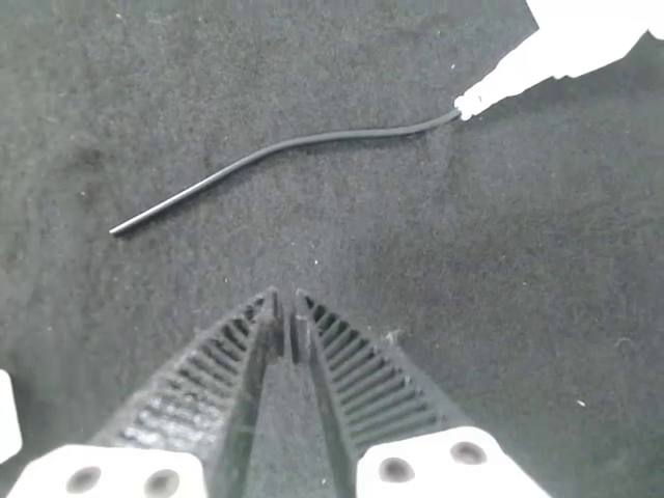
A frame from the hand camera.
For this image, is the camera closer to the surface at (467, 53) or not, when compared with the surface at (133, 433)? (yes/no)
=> No
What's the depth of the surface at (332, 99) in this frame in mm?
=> 165 mm
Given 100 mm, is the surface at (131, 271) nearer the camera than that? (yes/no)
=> No
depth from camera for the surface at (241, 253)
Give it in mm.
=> 161 mm
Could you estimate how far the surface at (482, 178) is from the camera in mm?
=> 157 mm
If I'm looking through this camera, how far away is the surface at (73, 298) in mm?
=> 166 mm
